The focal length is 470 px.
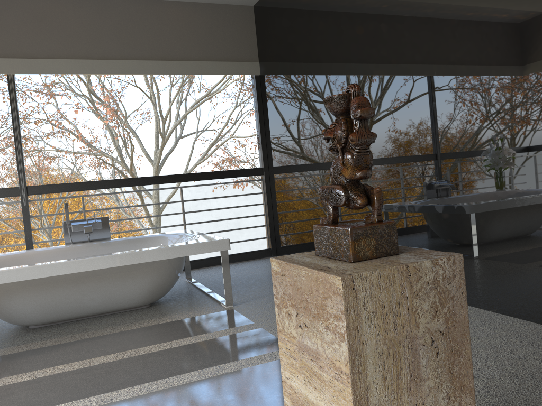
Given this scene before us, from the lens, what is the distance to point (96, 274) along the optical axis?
10.8 ft

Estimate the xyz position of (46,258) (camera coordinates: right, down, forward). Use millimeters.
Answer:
(-1912, 515, 3993)

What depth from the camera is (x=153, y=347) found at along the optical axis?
271 cm

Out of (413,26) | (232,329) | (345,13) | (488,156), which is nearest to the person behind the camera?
(488,156)

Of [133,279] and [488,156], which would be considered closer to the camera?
[488,156]

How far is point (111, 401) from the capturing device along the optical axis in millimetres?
2036

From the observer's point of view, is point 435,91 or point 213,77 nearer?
point 435,91

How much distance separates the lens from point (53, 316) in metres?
3.33

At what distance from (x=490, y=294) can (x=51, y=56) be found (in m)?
4.47

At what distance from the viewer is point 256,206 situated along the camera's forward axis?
765cm

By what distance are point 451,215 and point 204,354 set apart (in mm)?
1742

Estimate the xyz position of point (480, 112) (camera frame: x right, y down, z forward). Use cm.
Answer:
(121, -50, 270)

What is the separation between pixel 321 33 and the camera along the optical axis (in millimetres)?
4226

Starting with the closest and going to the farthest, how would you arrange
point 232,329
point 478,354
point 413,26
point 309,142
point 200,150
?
point 478,354 < point 232,329 < point 413,26 < point 309,142 < point 200,150

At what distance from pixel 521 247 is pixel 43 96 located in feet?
45.7

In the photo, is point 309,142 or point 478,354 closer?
point 478,354

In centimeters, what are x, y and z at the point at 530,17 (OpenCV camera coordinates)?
(131, -91, 236)

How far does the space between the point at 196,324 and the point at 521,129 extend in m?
2.25

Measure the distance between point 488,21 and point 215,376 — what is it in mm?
2362

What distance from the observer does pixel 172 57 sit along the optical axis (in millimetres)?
5191

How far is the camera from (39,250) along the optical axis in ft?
13.2

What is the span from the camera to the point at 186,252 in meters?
3.33

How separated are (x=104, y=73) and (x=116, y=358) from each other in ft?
10.8
